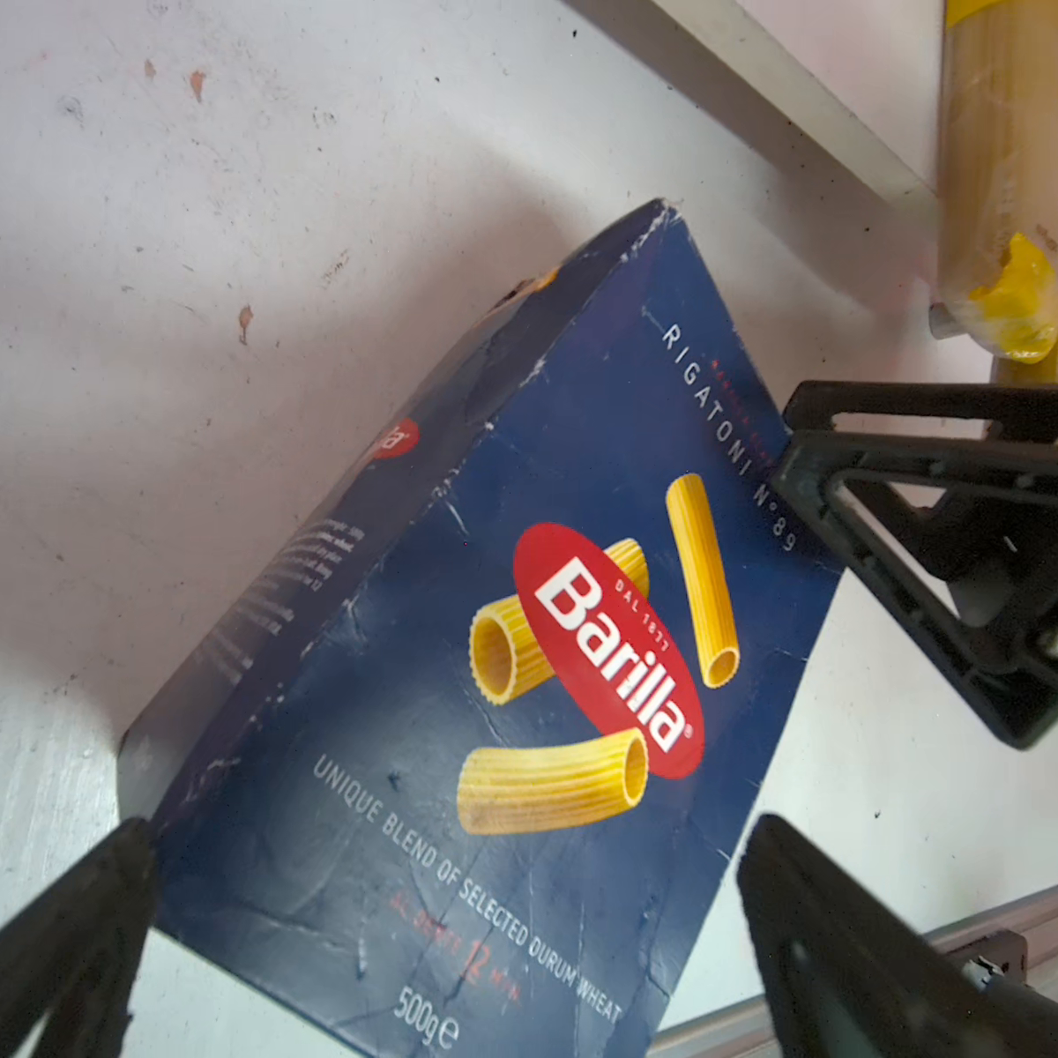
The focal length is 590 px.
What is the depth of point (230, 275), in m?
0.17
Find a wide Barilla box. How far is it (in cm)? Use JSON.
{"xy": [501, 674], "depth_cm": 13.7}
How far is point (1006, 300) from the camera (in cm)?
24.0
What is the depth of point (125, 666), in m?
0.16
